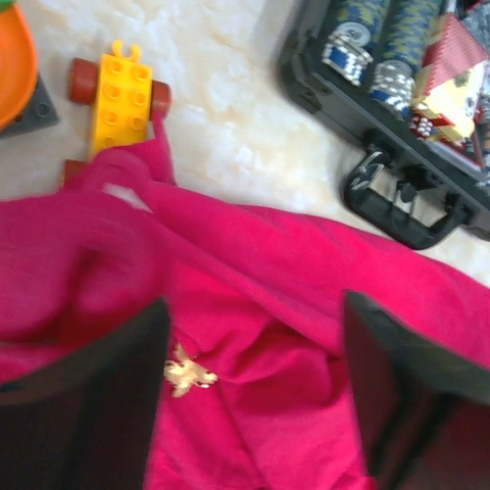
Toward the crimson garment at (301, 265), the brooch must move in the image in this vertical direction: up.
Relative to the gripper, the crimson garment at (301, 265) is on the right.
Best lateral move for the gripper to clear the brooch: right.
